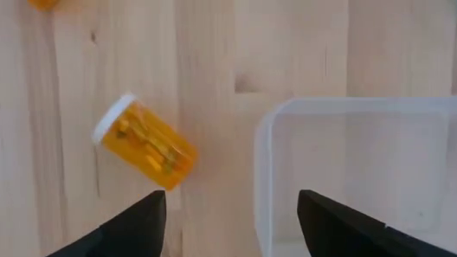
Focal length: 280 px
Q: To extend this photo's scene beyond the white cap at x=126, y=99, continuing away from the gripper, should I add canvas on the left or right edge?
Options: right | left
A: left
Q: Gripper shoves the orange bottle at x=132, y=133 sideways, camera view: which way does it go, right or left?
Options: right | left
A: left
